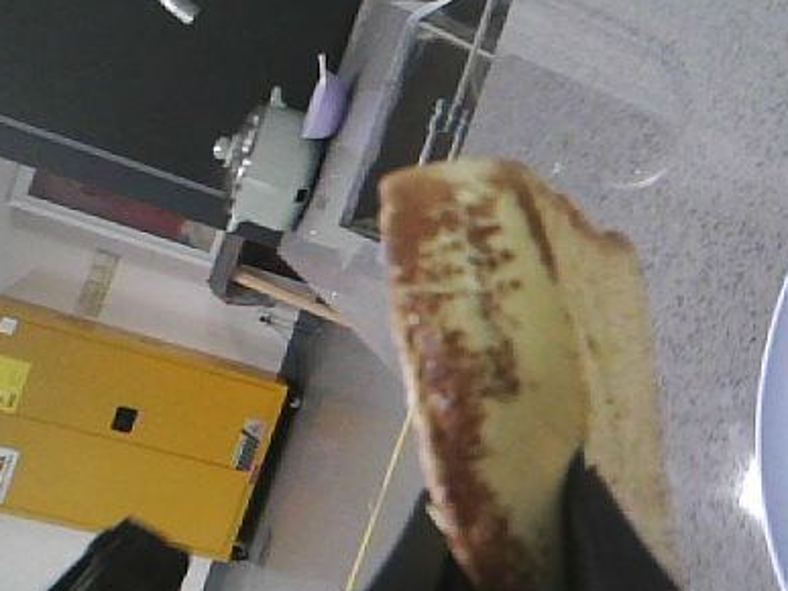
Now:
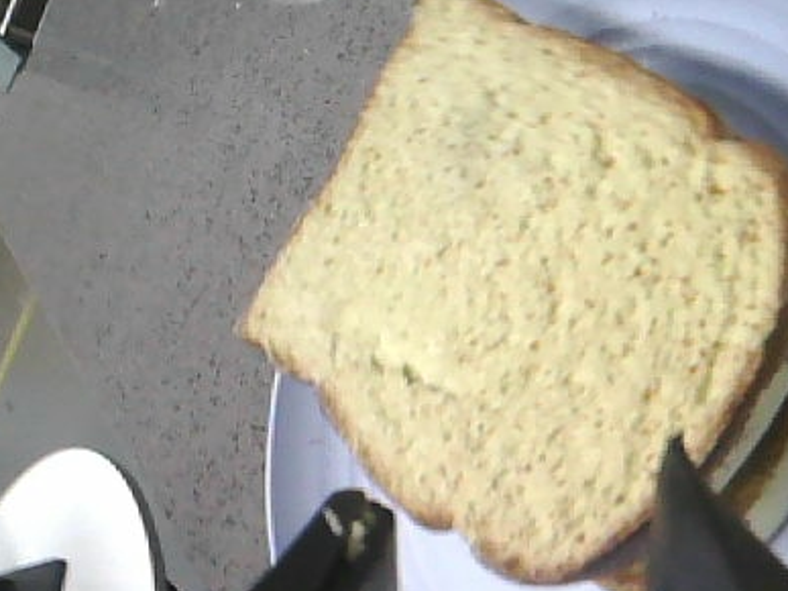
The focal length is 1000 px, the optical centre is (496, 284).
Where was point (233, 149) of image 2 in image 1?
[653, 261]
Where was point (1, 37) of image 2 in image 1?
hidden
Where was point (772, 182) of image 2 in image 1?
out of view
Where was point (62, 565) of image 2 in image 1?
out of view
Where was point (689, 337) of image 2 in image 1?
out of view
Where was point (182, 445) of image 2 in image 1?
hidden
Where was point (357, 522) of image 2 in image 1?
on the gripper
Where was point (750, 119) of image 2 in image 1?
out of view
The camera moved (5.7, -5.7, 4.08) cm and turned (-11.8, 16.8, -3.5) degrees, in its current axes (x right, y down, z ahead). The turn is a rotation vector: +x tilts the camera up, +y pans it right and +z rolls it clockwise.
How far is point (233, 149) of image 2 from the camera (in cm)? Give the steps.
In image 1: (653, 261)
Lens distortion: small
With the camera's turn undone = (653, 261) rotated by (11.8, -16.8, 3.5) degrees = (365, 51)
Parallax in x = 365 - 233 = 132 px
Pixels from centre = 365 - 496 = -131 px
Depth = (focal length * move right - pixels from centre * move ahead) / parallax = (1000 * 5.7 - (-131) * 4.08) / 132 = (5700 - (-534.48)) / 132 = 6234.48 / 132 = 47.2 cm
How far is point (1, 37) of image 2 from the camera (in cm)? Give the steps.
In image 1: hidden, so can't triangulate
Depth by eye: about 95.5 cm
